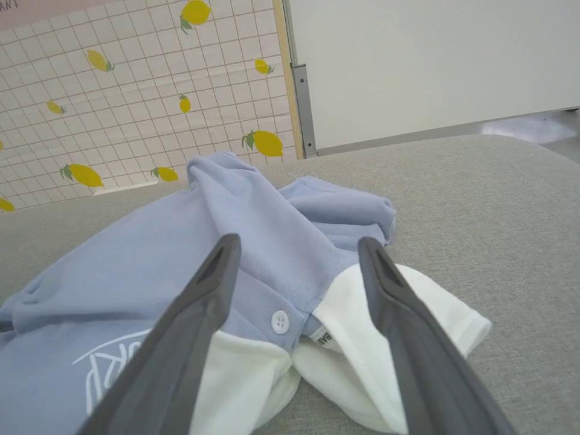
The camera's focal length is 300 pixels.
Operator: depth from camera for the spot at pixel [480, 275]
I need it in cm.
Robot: 20.5 centimeters or so.
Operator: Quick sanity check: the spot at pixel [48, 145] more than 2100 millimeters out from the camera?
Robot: No.
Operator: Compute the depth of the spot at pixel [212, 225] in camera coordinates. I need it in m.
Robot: It's about 0.243 meters away.
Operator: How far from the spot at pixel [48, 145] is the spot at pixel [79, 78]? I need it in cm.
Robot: About 24.5 centimeters.
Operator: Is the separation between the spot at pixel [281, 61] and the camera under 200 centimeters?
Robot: Yes.
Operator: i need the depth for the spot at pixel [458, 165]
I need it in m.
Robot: It's about 0.336 meters away.
